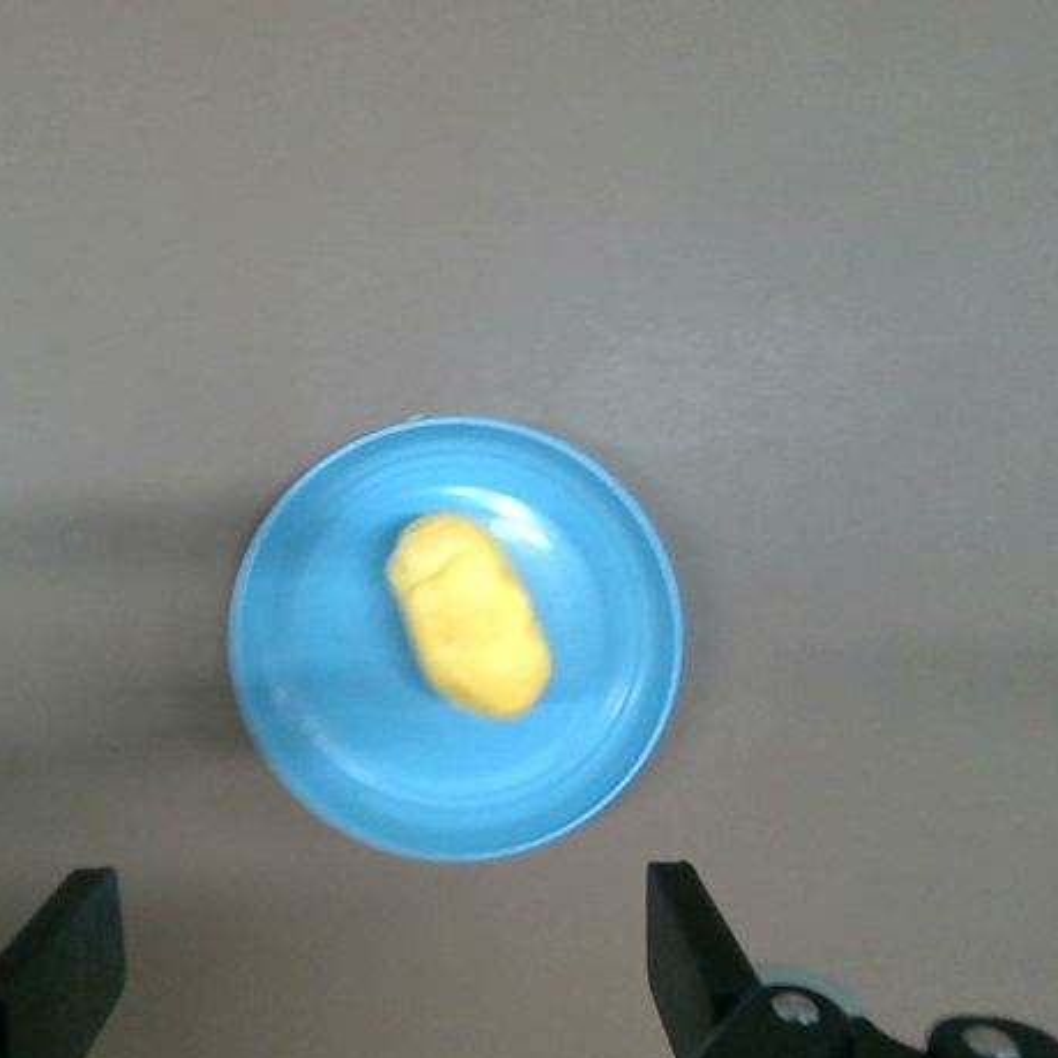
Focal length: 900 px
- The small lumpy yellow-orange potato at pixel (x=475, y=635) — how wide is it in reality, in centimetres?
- 5 centimetres or so.
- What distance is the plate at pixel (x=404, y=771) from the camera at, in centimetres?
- 41 centimetres.
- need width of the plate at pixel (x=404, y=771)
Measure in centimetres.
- 20 centimetres, roughly.
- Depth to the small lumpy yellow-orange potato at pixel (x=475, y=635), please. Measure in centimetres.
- The small lumpy yellow-orange potato at pixel (x=475, y=635) sits about 36 centimetres away.
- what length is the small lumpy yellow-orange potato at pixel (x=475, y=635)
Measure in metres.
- 0.09 metres end to end.
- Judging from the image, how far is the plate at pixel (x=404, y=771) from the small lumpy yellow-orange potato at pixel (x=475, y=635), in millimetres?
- About 90 millimetres.
